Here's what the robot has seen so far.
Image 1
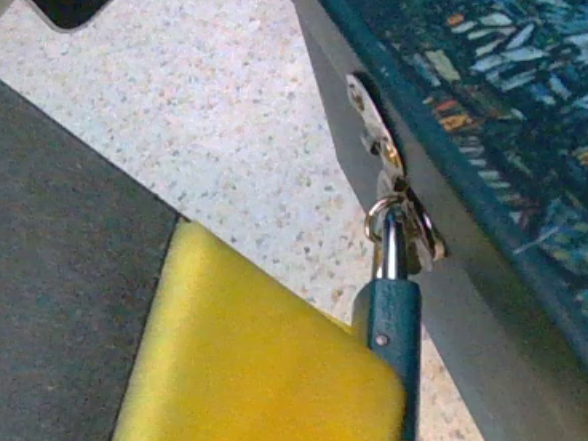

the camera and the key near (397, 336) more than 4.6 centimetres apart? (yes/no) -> Yes.
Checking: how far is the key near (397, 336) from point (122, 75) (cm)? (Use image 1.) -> Approx. 28.9 centimetres.
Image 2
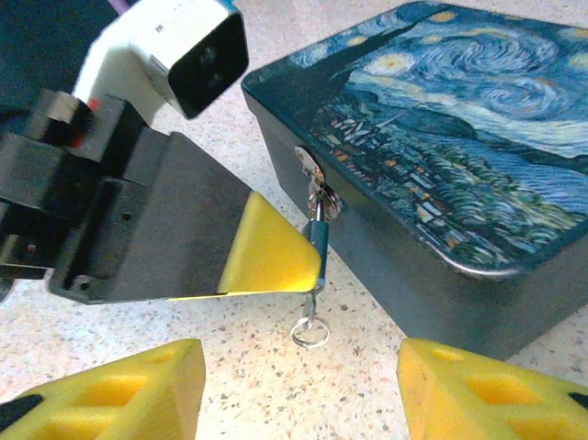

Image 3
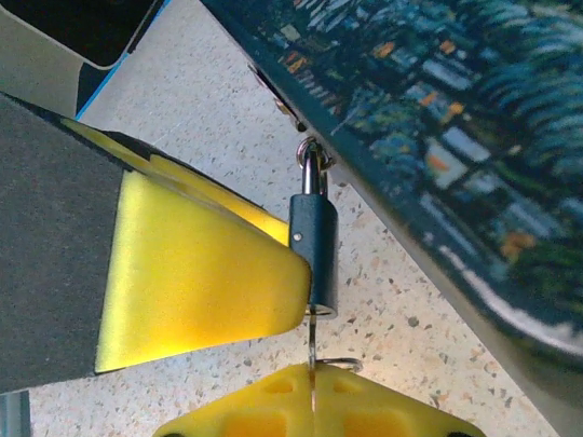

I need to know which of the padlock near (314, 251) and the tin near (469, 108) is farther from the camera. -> The padlock.
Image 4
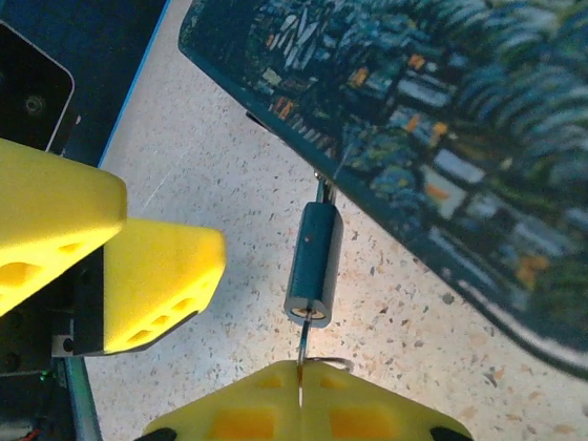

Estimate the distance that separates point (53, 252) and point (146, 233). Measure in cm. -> Approx. 7.0 centimetres.
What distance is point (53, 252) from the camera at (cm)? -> Approx. 9.4 centimetres.
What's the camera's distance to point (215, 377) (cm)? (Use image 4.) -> Approx. 19.6 centimetres.
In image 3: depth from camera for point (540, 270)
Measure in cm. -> Approx. 3.2 centimetres.
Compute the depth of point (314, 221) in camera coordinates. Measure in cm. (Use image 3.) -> Approx. 9.2 centimetres.
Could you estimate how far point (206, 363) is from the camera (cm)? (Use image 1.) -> Approx. 6.8 centimetres.
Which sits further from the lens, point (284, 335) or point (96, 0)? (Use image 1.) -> Point (96, 0).
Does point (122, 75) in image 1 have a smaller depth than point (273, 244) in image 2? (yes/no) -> No.
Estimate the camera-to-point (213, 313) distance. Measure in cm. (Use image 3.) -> Approx. 7.6 centimetres.
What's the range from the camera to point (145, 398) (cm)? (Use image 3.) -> Approx. 19.7 centimetres.
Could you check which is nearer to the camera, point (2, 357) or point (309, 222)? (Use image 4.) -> Point (309, 222).
